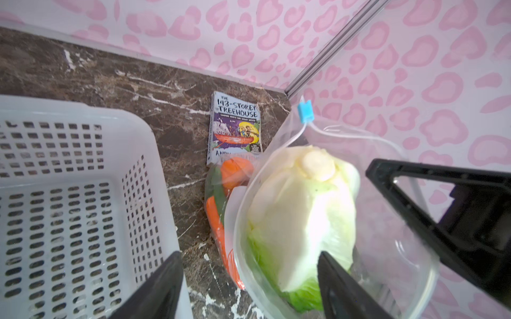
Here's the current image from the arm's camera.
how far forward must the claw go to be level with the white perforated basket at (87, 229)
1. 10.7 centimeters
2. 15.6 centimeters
1
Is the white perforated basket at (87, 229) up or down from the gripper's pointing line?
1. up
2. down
2
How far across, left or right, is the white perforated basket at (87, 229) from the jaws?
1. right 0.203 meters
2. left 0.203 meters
2
